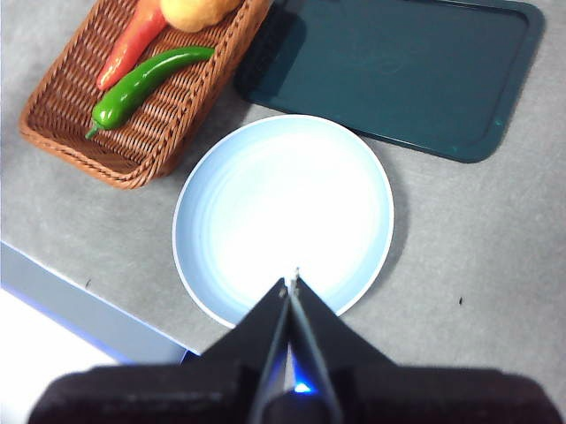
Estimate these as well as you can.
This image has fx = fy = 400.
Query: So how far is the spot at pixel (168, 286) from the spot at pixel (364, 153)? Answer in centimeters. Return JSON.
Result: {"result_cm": 22.0}
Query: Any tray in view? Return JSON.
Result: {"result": true}
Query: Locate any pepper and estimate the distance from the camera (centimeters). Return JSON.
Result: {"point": [142, 81], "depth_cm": 42.4}
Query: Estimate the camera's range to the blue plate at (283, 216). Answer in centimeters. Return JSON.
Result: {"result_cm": 36.6}
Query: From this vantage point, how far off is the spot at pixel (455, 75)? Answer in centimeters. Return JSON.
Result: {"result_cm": 35.6}
